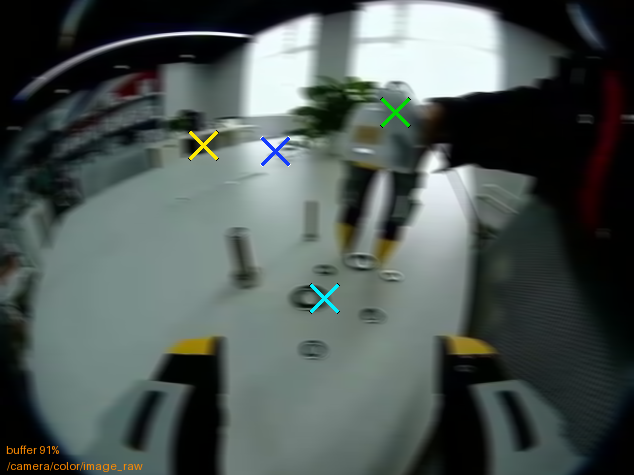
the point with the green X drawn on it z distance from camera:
14.1 centimetres
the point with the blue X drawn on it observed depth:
93.4 centimetres
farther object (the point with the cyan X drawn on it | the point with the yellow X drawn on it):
The point with the yellow X drawn on it
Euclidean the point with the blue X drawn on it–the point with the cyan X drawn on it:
86.5 centimetres
